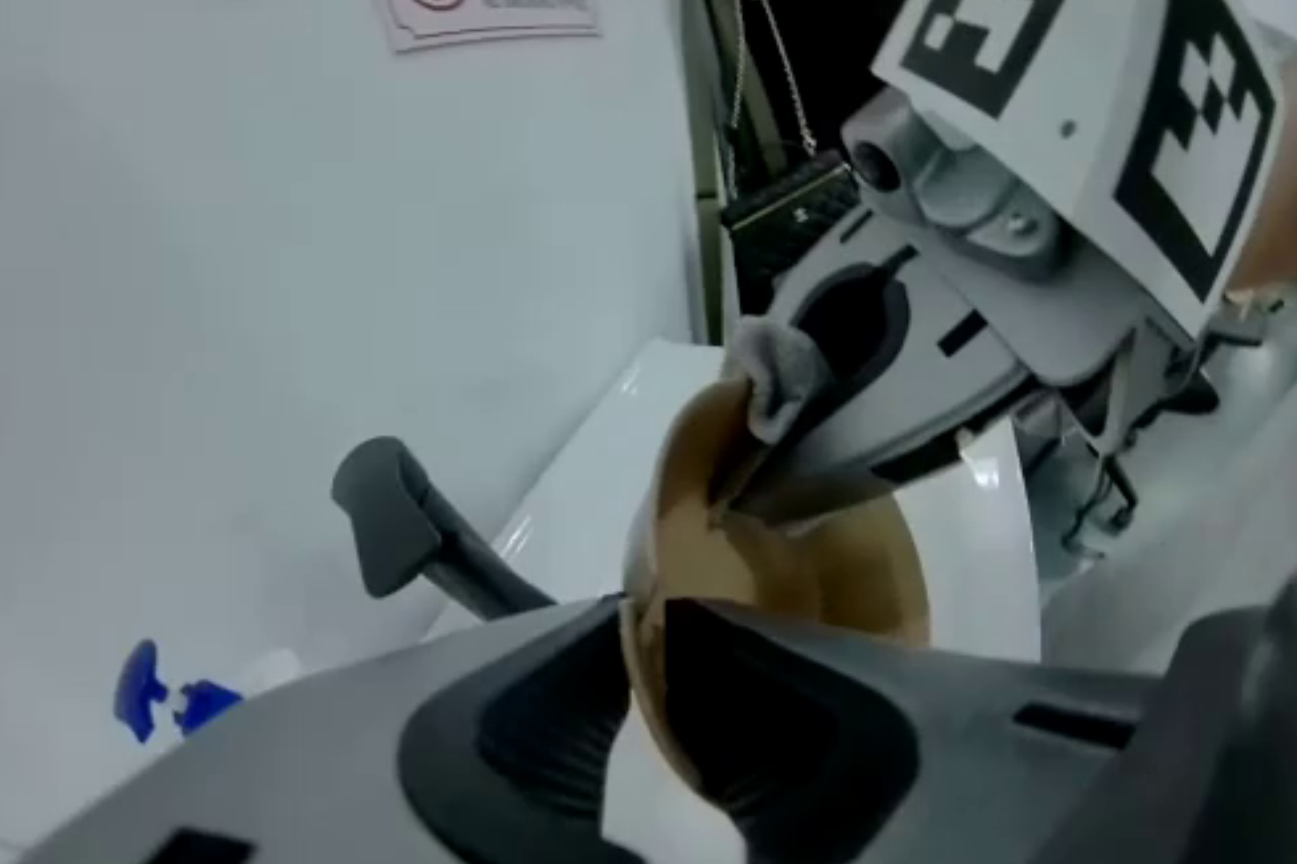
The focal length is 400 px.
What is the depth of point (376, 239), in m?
0.230
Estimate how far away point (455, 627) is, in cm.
27.7
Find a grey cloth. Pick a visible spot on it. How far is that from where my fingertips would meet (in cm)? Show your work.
Where the fingertips would meet: at (671, 591), depth ≈ 11.0 cm
Grey cloth: at (788, 371), depth ≈ 11.0 cm
Ahead = object depth - fingertip depth = 11.0 - 11.0 = 0.0 cm
Right of the fingertips ≈ 3.3 cm
Down from the fingertips ≈ -6.4 cm
Straight-line distance = √(ahead² + right² + down²) = √(0.0² + 3.3² + (-6.4)²) = 7.2 cm
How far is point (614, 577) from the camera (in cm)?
29.7
